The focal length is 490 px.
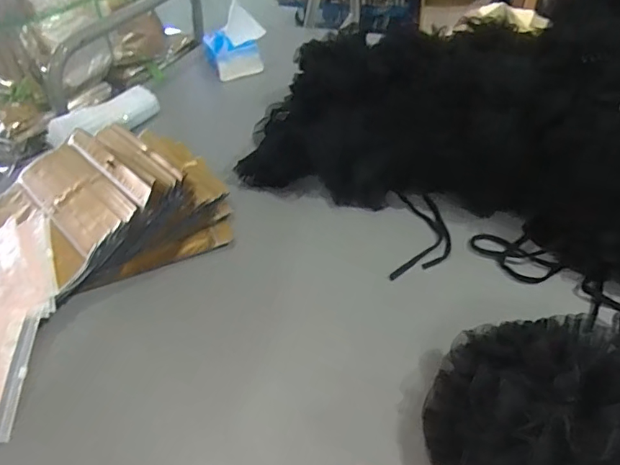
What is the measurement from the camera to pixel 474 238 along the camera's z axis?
655 millimetres

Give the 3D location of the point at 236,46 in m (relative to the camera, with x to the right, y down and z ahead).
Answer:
(-0.156, -0.396, 1.043)

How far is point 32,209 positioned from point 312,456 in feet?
1.737

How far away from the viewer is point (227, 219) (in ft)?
2.383

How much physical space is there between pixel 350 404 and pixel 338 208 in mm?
313

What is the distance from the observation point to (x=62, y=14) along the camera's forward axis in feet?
3.016

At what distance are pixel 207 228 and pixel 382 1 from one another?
2294 mm

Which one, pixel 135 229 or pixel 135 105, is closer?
pixel 135 229

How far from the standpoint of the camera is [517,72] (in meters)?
0.595

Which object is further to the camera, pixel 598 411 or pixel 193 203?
pixel 193 203

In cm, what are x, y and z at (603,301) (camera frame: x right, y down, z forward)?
(34.1, 8.0, 56.4)

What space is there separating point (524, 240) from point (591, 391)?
0.926 feet

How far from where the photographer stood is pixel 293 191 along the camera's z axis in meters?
0.773

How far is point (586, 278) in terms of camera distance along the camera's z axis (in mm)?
591

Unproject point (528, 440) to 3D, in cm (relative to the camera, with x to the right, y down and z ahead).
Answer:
(16.7, 15.9, 36.8)

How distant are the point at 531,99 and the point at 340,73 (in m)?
0.250

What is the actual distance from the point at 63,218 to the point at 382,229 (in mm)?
442

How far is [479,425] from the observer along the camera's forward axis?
1.300ft

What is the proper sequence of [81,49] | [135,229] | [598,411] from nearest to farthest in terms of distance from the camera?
[598,411] → [135,229] → [81,49]

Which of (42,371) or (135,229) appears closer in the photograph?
(42,371)

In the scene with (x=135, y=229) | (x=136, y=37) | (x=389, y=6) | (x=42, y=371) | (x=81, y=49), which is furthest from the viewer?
(x=389, y=6)

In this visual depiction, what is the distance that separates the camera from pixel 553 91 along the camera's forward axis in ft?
1.883

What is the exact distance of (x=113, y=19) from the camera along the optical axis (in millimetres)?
998
